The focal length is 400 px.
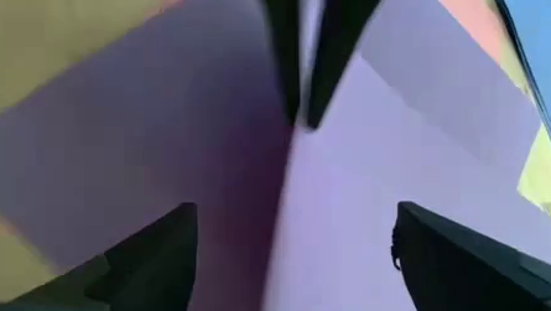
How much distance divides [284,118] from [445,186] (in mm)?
111

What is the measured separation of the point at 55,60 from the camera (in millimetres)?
170

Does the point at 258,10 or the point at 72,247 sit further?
the point at 258,10

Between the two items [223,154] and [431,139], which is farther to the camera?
[431,139]

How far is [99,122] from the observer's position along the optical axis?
0.170m

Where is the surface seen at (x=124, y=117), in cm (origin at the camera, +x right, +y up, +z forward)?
(-6.7, 1.7, 17.5)

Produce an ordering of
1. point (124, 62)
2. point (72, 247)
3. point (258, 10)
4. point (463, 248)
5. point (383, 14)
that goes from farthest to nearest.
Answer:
1. point (383, 14)
2. point (258, 10)
3. point (124, 62)
4. point (72, 247)
5. point (463, 248)

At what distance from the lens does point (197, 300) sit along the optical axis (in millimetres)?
164

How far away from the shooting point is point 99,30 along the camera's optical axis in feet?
0.601

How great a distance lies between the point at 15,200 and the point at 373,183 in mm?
170

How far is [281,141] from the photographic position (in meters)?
0.206

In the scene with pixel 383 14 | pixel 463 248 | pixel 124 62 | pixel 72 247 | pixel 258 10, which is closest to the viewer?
pixel 463 248

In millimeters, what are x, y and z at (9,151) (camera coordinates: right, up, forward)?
(-104, 1, 151)

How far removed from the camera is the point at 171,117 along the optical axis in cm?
18.4

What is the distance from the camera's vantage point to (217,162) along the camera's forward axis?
18.7 cm

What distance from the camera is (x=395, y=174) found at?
9.16 inches

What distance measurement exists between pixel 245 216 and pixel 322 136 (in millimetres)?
64

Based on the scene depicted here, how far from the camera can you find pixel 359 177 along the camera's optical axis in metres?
0.221

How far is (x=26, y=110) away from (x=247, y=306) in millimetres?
122

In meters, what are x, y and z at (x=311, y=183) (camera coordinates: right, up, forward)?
(0.018, -0.014, 0.206)

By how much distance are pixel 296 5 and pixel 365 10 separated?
2.2 centimetres

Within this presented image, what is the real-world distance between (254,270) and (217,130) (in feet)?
0.220

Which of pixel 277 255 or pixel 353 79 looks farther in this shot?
pixel 353 79
